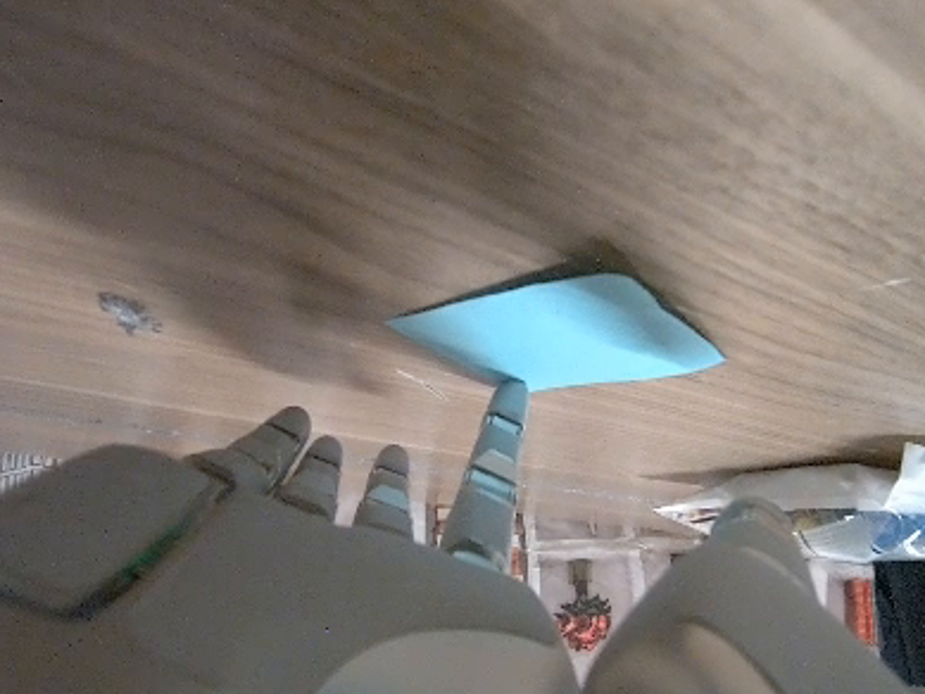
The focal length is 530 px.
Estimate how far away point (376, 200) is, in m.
0.102
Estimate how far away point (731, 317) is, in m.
0.137
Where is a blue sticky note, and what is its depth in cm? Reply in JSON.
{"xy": [579, 331], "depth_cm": 14.6}
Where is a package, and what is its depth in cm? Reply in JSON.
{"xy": [923, 512], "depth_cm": 23.8}
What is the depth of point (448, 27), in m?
0.068
